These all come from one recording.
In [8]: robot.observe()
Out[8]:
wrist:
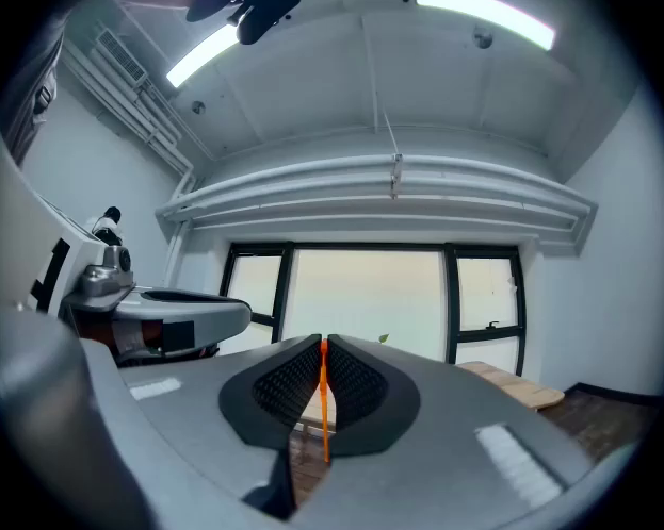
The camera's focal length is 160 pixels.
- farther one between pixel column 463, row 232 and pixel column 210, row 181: Pixel column 210, row 181.
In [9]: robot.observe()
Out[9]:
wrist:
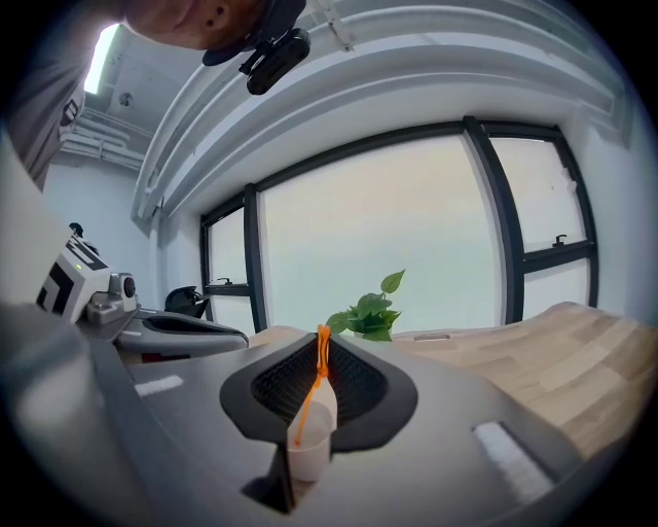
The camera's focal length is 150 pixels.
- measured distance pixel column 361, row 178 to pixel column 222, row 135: 103 cm.
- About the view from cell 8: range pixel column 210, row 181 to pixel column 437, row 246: 316 cm.
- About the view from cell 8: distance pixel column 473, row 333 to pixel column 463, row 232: 91 cm.
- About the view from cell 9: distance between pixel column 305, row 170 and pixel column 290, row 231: 45 cm.
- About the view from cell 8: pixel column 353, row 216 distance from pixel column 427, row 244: 80 cm.
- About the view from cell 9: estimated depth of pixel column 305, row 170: 102 cm.
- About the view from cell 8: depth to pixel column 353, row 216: 140 cm.
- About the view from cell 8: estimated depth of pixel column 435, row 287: 139 cm.
